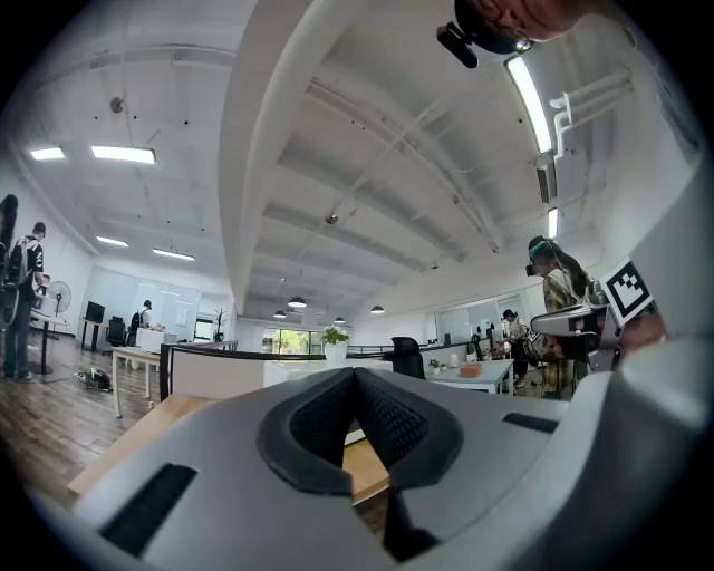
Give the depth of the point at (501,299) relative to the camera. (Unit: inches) 171.2 inches
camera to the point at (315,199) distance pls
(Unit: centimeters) 302.6 centimeters
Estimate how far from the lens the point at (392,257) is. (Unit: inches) 191.8 inches
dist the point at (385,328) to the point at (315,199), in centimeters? 516.7 centimeters
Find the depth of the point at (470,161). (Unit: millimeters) 1886 millimeters
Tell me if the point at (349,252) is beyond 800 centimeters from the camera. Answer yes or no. no
